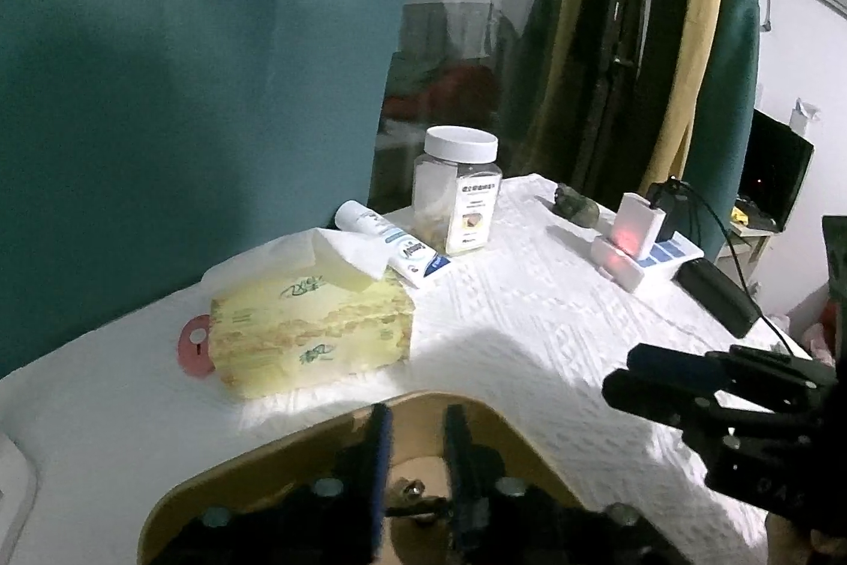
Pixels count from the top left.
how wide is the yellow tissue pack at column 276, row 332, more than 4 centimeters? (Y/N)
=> Y.
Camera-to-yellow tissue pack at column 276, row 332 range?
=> 18.8 centimeters.
